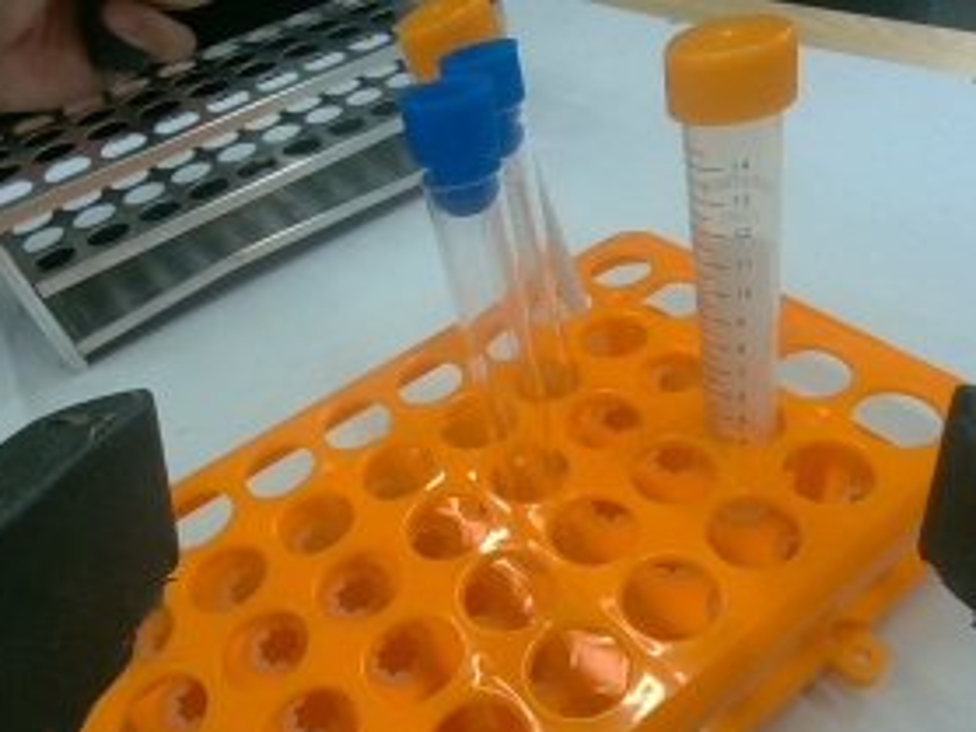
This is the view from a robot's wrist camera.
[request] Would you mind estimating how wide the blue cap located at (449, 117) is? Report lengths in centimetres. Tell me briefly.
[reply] The blue cap located at (449, 117) has a width of 1.4 centimetres.
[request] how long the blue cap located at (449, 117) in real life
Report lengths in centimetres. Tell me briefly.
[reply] The real-world length of the blue cap located at (449, 117) comes to approximately 2.1 centimetres.
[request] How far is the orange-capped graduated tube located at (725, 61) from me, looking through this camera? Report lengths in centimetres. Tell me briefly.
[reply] The orange-capped graduated tube located at (725, 61) lies at roughly 11.6 centimetres from the camera.
